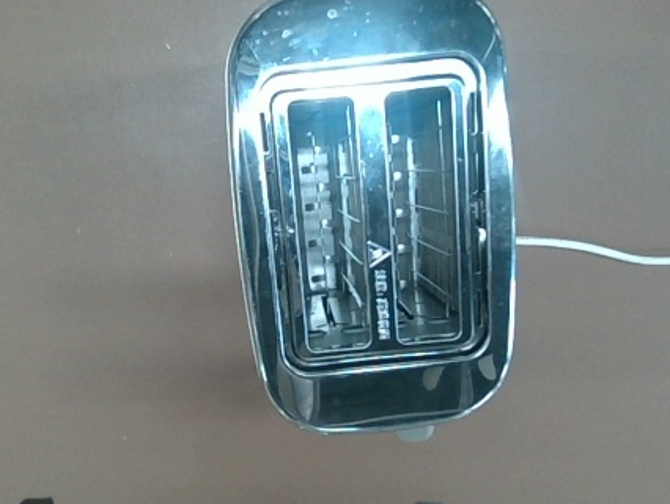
The spot at pixel (419, 270) appears at a camera distance of 42.9 cm.
The estimated depth of the spot at pixel (112, 457) from the camera is 53.1 cm.
The image puts the spot at pixel (574, 241) at a depth of 54.5 cm.
